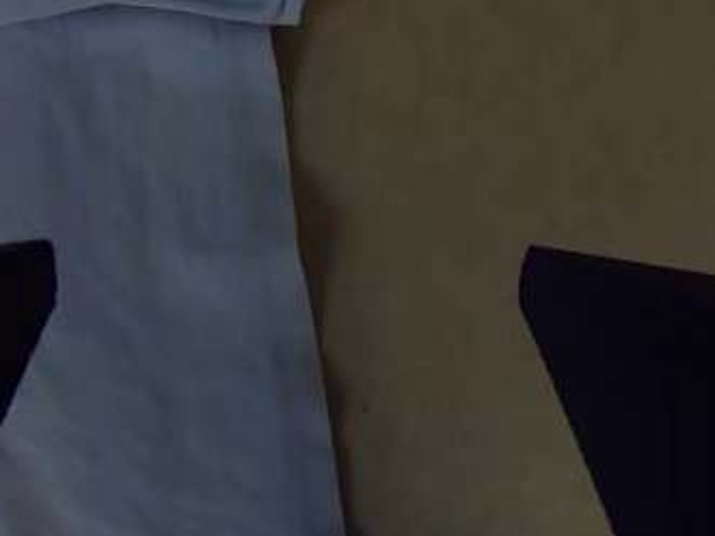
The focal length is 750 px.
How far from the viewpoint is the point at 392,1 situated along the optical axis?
267 mm

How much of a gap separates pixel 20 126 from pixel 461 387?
0.189 m

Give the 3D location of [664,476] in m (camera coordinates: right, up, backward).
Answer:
(0.035, -0.026, -0.079)

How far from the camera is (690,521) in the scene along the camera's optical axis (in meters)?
0.074

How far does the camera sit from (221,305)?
0.856 ft

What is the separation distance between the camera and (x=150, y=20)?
25.7 centimetres

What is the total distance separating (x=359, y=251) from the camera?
0.267m

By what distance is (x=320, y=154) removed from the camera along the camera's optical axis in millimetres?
266

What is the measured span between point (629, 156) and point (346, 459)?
0.155 metres

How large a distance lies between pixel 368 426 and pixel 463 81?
132 millimetres

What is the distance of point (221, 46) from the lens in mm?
259

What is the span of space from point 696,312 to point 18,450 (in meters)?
0.253

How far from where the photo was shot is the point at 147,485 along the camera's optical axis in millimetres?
260

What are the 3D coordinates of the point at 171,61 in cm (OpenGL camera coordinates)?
(-6.8, 7.4, -25.8)

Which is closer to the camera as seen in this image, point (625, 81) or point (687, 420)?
point (687, 420)

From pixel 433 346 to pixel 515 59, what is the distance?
11.2cm

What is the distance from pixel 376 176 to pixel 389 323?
0.175 ft

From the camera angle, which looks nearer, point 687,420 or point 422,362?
point 687,420

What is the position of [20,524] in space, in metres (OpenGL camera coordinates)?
(-0.124, -0.106, -0.256)

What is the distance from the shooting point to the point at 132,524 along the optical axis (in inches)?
10.24
